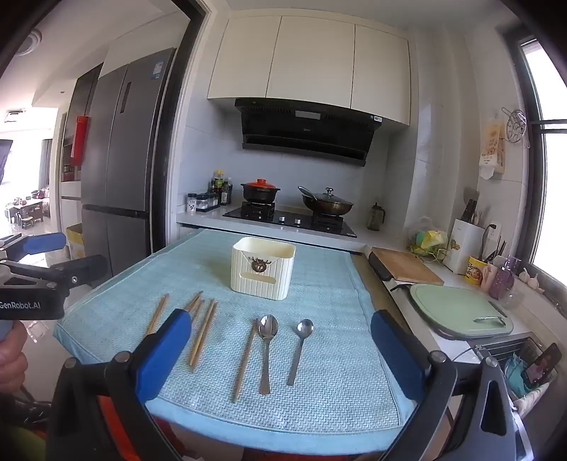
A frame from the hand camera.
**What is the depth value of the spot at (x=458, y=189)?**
32 inches

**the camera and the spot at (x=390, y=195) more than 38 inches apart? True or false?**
true

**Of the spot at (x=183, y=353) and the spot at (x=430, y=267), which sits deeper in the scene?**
the spot at (x=430, y=267)

